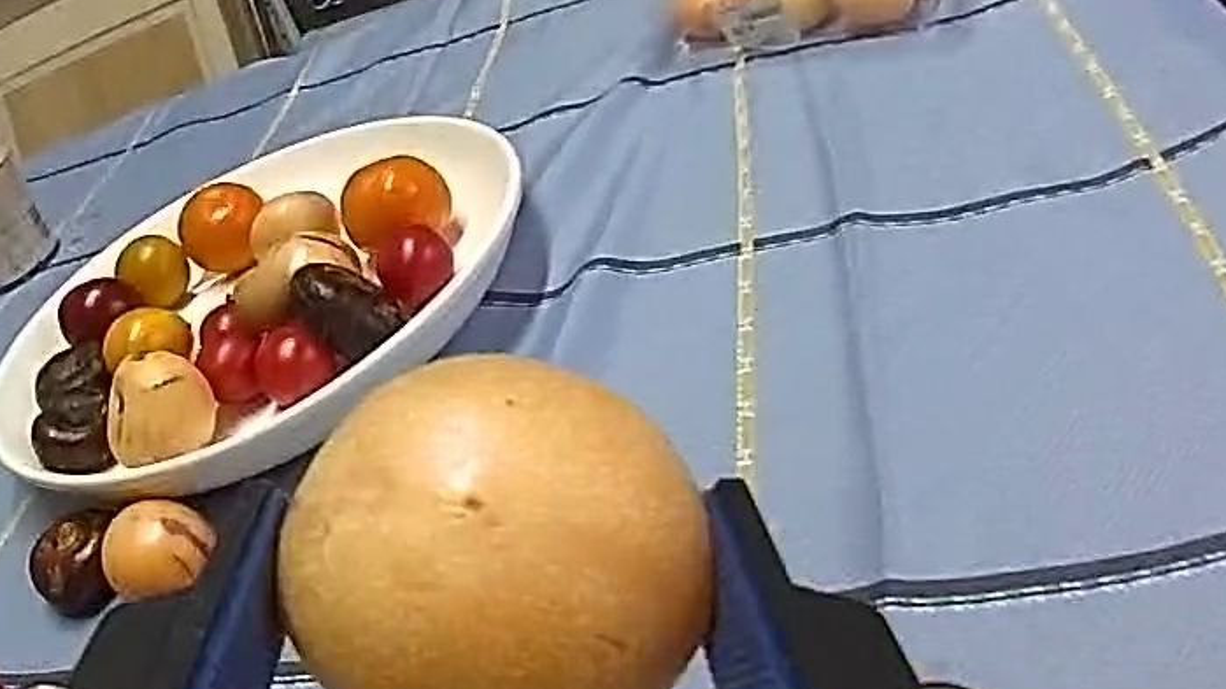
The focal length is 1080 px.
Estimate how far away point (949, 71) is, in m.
0.440
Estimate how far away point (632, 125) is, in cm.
51.0
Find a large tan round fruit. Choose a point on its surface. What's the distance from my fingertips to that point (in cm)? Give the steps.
Where the fingertips would meet: at (496, 539), depth ~ 12.9 cm
Large tan round fruit: at (500, 540), depth ~ 9.7 cm
Ahead = object depth - fingertip depth = 9.7 - 12.9 = -3.2 cm
Right of the fingertips ~ 0.0 cm
Down from the fingertips ~ -0.9 cm
Straight-line distance = sqrt(ahead**2 + right**2 + down**2) = sqrt((-3.2)**2 + 0.0**2 + (-0.9)**2) = 3.3 cm
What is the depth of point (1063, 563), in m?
0.226
